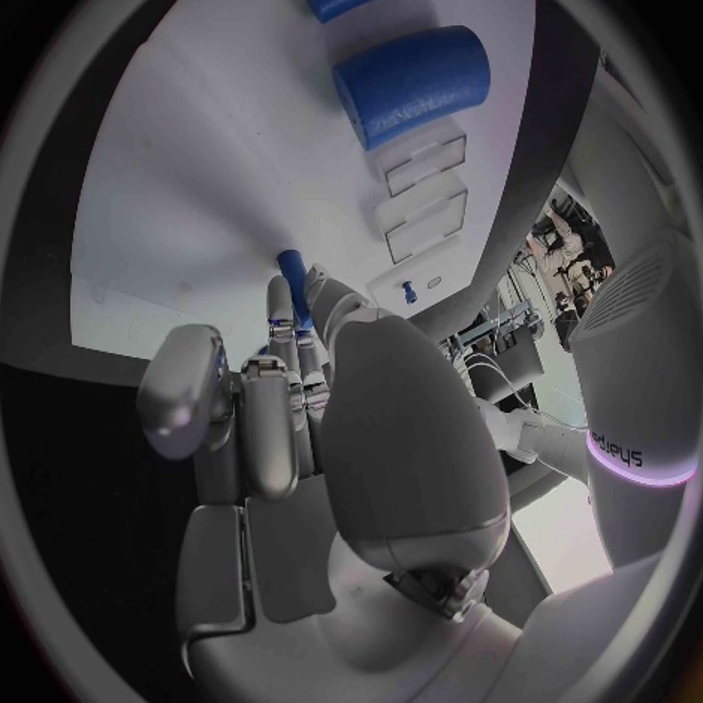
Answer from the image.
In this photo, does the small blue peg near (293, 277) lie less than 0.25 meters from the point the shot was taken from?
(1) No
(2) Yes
(2)
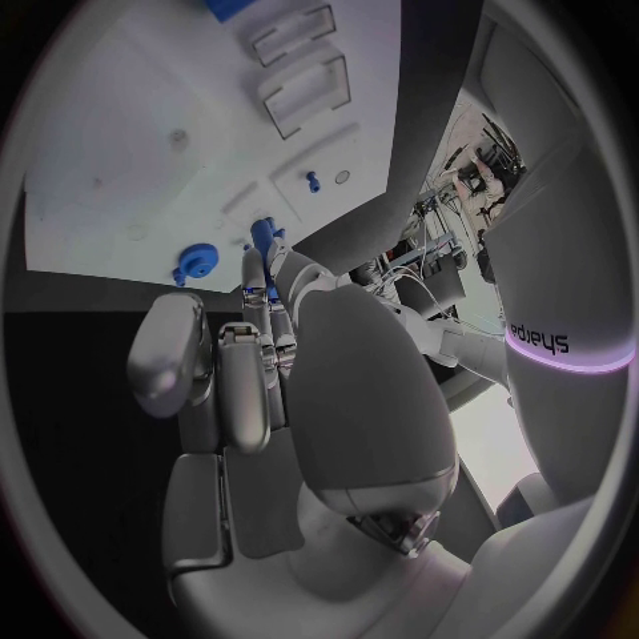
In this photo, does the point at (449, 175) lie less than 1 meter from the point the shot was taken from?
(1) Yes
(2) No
(2)
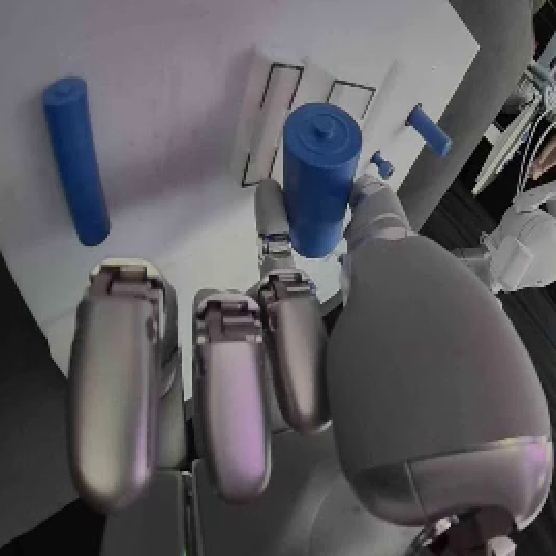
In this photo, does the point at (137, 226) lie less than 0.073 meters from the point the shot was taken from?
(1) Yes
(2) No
(2)
